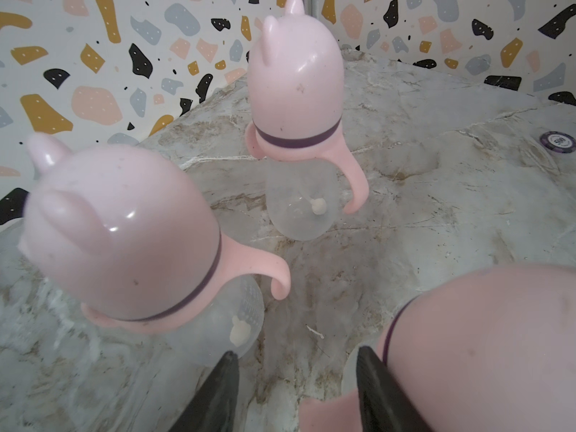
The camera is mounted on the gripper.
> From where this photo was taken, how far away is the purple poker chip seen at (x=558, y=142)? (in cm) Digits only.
32.9
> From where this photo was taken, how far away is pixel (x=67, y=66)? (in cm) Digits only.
33.0
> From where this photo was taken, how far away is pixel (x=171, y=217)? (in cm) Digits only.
9.6
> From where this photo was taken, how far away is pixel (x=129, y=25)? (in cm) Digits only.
36.3
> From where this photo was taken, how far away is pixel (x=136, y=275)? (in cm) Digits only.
9.1
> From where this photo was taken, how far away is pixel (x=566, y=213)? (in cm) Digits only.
26.6
